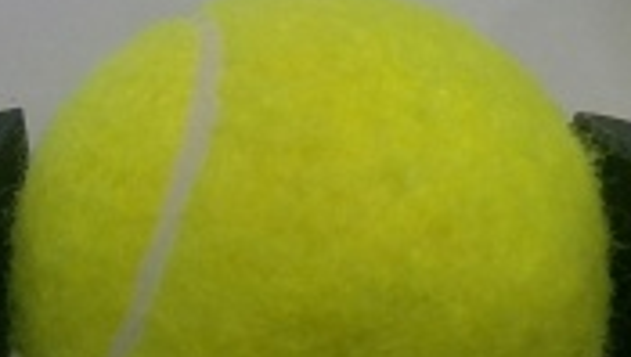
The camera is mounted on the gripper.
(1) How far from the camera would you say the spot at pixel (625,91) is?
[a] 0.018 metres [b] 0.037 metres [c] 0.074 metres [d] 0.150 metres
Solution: d
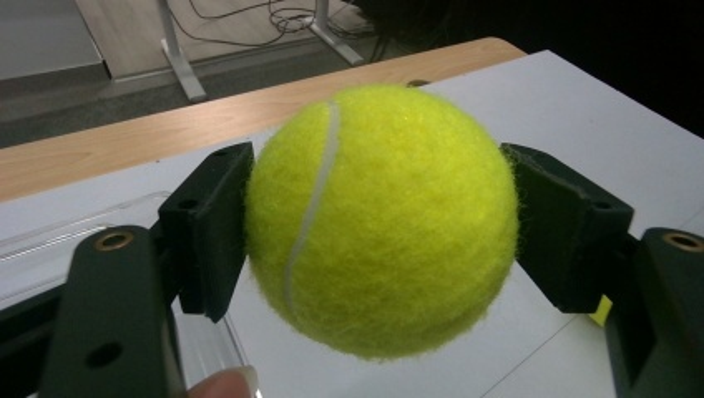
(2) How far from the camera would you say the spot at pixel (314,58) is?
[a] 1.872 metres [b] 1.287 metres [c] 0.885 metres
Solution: a
